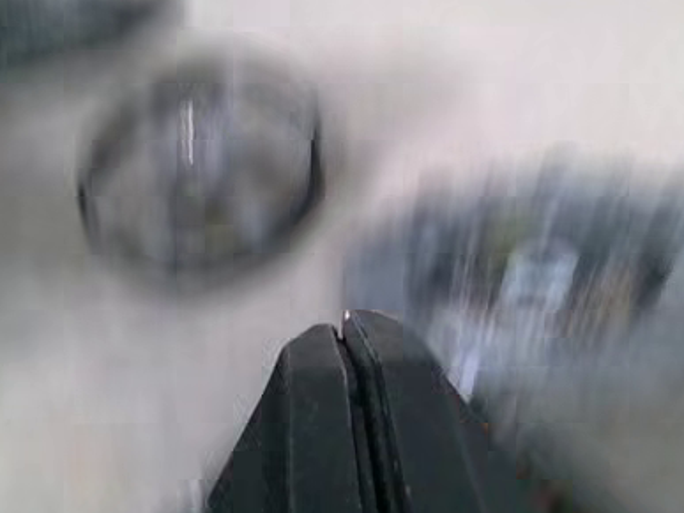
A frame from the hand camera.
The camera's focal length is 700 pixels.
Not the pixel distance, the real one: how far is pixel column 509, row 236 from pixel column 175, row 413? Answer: Approximately 10 centimetres.
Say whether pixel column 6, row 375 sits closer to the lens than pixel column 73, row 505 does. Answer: No.
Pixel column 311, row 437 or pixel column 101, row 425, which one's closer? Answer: Pixel column 311, row 437.
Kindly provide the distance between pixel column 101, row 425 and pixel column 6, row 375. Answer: Approximately 5 centimetres.
